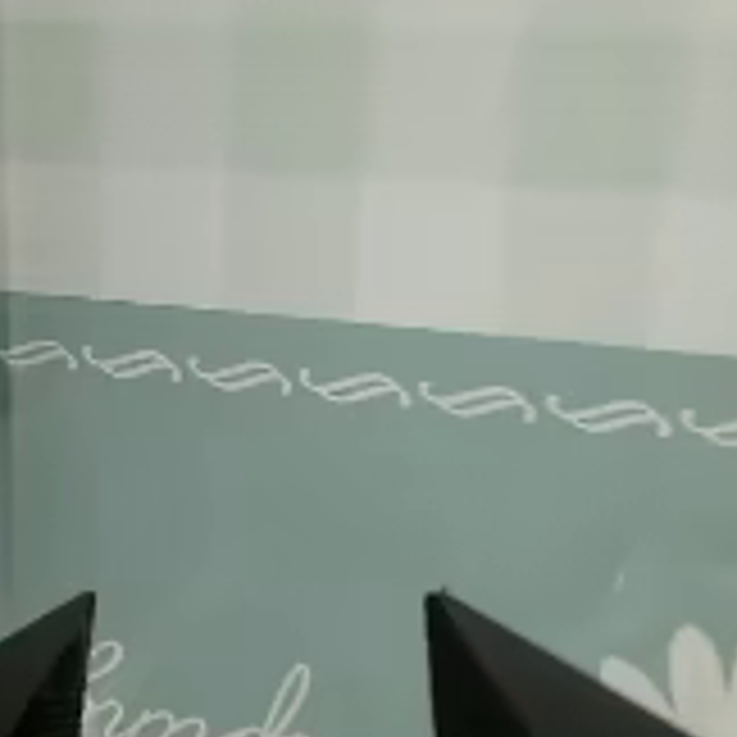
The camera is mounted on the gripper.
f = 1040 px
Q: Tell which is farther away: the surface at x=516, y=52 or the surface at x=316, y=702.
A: The surface at x=316, y=702
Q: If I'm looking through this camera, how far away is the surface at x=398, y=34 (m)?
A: 0.301 m
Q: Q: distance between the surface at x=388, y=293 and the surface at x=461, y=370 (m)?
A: 0.032 m
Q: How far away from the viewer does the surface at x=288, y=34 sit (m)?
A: 0.306 m
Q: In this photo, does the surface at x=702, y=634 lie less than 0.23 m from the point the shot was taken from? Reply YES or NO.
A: NO
